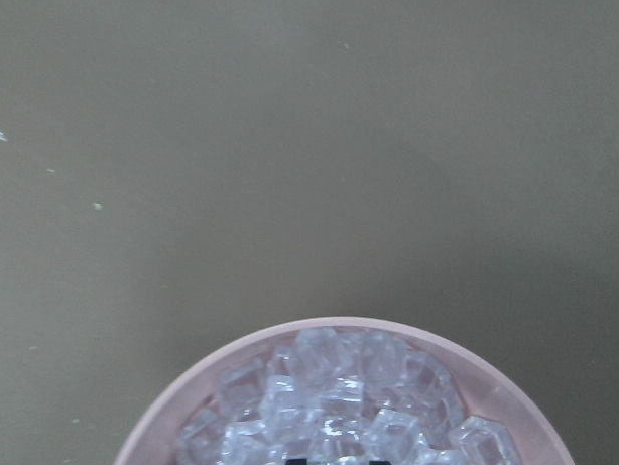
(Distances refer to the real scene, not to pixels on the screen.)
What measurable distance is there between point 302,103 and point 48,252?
17.6 cm

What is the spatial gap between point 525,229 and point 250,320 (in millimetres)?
174

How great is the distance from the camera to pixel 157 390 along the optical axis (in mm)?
277

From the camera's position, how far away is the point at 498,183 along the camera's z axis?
284 millimetres

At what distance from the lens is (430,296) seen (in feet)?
0.92

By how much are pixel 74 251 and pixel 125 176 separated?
2.14 inches

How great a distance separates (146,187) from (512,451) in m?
0.23

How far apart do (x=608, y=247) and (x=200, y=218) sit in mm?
247

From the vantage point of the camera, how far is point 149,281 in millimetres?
278

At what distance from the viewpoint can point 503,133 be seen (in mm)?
284

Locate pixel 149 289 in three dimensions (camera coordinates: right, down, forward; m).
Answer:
(-0.095, 0.034, 0.278)

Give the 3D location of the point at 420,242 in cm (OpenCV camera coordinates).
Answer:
(6.7, 0.6, 28.2)

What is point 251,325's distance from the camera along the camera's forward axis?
0.28 m

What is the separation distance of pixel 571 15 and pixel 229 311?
274 millimetres

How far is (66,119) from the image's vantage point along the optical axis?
27.9 cm

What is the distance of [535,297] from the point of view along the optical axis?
282 mm

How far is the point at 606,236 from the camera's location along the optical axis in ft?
0.93

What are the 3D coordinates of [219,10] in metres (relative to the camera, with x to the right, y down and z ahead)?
(-0.054, -0.134, 0.283)
